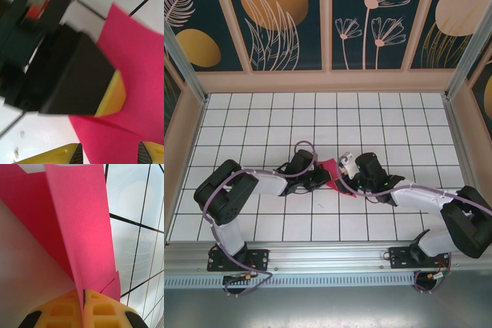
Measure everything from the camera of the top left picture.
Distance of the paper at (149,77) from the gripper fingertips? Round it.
0.11 metres
